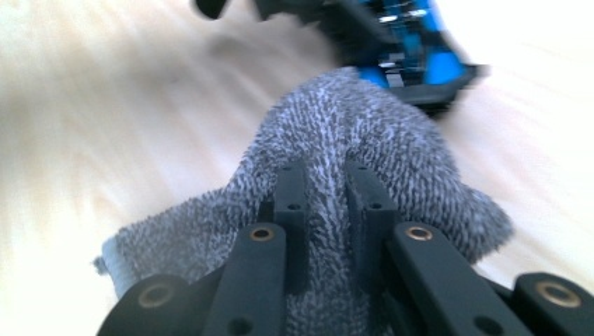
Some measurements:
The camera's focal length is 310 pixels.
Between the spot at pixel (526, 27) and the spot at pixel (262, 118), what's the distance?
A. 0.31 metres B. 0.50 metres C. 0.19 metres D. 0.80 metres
C. 0.19 metres
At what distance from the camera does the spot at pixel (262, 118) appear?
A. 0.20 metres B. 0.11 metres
A. 0.20 metres
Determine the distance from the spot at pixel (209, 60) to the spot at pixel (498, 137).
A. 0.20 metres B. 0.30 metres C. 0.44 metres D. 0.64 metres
A. 0.20 metres
